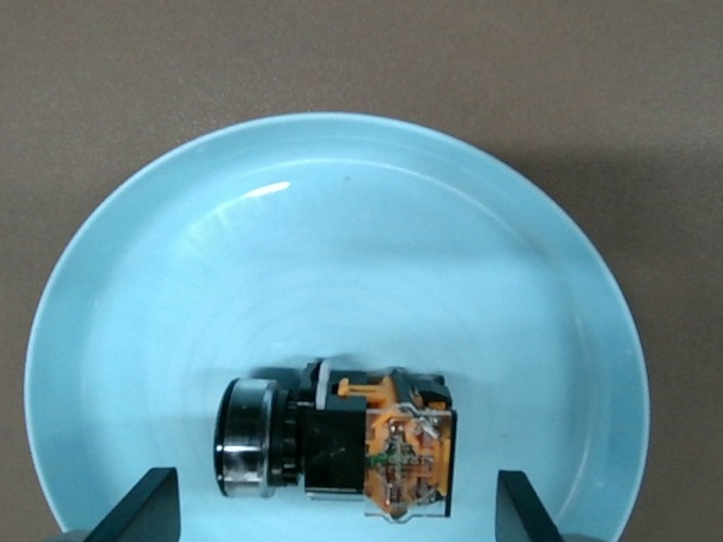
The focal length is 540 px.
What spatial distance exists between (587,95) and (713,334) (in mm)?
84

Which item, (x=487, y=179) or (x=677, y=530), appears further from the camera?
(x=677, y=530)

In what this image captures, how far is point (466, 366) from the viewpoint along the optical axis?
16.7 cm

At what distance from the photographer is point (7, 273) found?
17.8cm

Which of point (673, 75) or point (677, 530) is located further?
point (677, 530)

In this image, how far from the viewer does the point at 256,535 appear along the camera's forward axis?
184 millimetres

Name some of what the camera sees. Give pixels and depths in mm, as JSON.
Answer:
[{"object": "plate", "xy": [339, 223], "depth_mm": 162}, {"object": "switch", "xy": [339, 448], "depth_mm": 147}]

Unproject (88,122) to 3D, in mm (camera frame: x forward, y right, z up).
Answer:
(167, -83, 45)

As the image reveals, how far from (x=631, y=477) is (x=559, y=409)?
0.027 m

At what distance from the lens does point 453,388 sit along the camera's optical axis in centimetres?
16.9

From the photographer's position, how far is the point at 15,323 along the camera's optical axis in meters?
0.181

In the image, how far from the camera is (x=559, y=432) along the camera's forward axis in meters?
0.166

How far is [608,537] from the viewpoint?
0.156 m

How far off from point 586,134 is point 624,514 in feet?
0.370

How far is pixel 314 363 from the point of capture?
0.166m

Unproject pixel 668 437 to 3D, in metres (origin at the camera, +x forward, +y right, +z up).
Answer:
(0.171, 0.100, -0.054)

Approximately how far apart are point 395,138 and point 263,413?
0.085 meters
